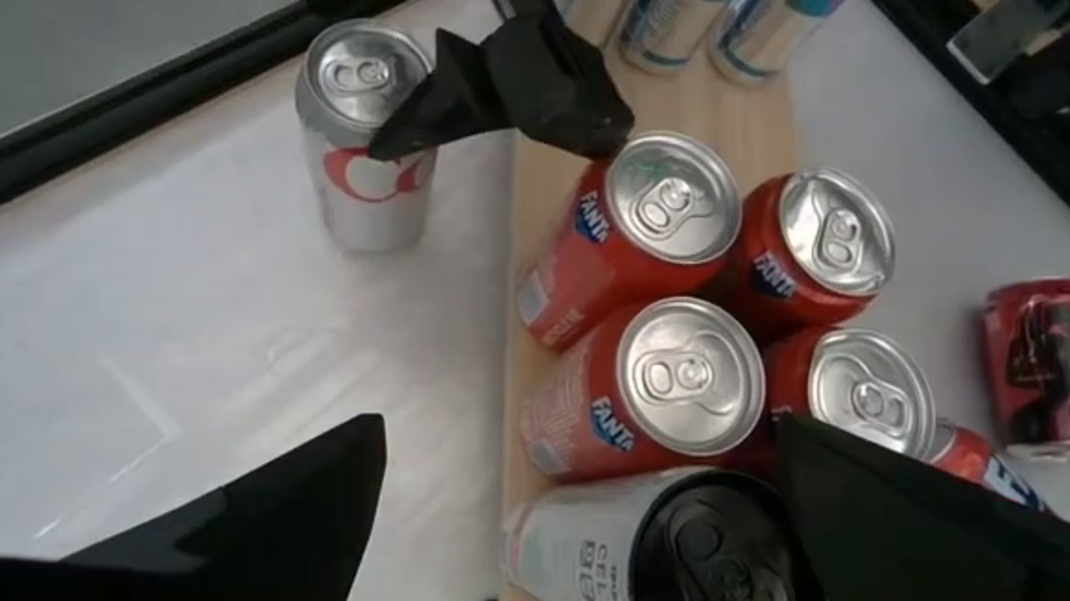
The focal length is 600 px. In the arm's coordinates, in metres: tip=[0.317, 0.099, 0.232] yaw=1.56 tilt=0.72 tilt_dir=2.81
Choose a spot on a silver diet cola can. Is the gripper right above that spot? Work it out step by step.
Silver diet cola can: pixel (364, 67)
Spot straight below the gripper: (428, 504)
Error right in the image ~ -0.050 m
Error up in the image ~ 0.172 m
Image right, in the arm's axes = (cos(yaw), sin(yaw)) = (cos(1.56), sin(1.56)) = (0.011, 1.000)
Image up, in the arm's axes = (-sin(yaw), cos(yaw)) = (-1.000, 0.011)
Move = error right * image right + error up * image up = -0.050 * (0.011, 1.000) + 0.172 * (-1.000, 0.011) = (-0.173, -0.048) m
Target = tip + move = (0.317, 0.099) + (-0.173, -0.048) = (0.144, 0.051) m
Distance to move = sqrt((-0.173)**2 + (-0.048)**2) = 0.180 m
Lined up (within 0.02 m)? 0.180 >= 0.02, so no
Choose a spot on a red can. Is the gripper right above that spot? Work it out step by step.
Red can: pixel (648, 233)
Spot straight below the gripper: (428, 504)
Error right in the image ~ 0.054 m
Error up in the image ~ 0.085 m
Image right, in the arm's axes = (cos(yaw), sin(yaw)) = (cos(1.56), sin(1.56)) = (0.011, 1.000)
Image up, in the arm's axes = (-sin(yaw), cos(yaw)) = (-1.000, 0.011)
Move = error right * image right + error up * image up = 0.054 * (0.011, 1.000) + 0.085 * (-1.000, 0.011) = (-0.084, 0.055) m
Target = tip + move = (0.317, 0.099) + (-0.084, 0.055) = (0.233, 0.154) m
Distance to move = sqrt((-0.084)**2 + 0.055**2) = 0.100 m
Lined up (within 0.02 m)? 0.100 >= 0.02, so no
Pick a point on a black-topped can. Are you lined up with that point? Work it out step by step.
Black-topped can: pixel (659, 561)
Spot straight below the gripper: (428, 504)
Error right in the image ~ 0.035 m
Error up in the image ~ -0.023 m
Image right, in the arm's axes = (cos(yaw), sin(yaw)) = (cos(1.56), sin(1.56)) = (0.011, 1.000)
Image up, in the arm's axes = (-sin(yaw), cos(yaw)) = (-1.000, 0.011)
Move = error right * image right + error up * image up = 0.035 * (0.011, 1.000) + (-0.023) * (-1.000, 0.011) = (0.023, 0.035) m
Target = tip + move = (0.317, 0.099) + (0.023, 0.035) = (0.340, 0.134) m
Distance to move = sqrt(0.023**2 + 0.035**2) = 0.042 m
Lined up (within 0.02 m)? 0.042 >= 0.02, so no
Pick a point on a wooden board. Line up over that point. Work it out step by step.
Wooden board: pixel (738, 117)
Spot straight below the gripper: (428, 504)
Error right in the image ~ 0.188 m
Error up in the image ~ 0.248 m
Image right, in the arm's axes = (cos(yaw), sin(yaw)) = (cos(1.56), sin(1.56)) = (0.011, 1.000)
Image up, in the arm's axes = (-sin(yaw), cos(yaw)) = (-1.000, 0.011)
Move = error right * image right + error up * image up = 0.188 * (0.011, 1.000) + 0.248 * (-1.000, 0.011) = (-0.246, 0.191) m
Target = tip + move = (0.317, 0.099) + (-0.246, 0.191) = (0.071, 0.290) m
Distance to move = sqrt((-0.246)**2 + 0.191**2) = 0.311 m
Lined up before the move (within 0.02 m)? 0.311 >= 0.02, so no
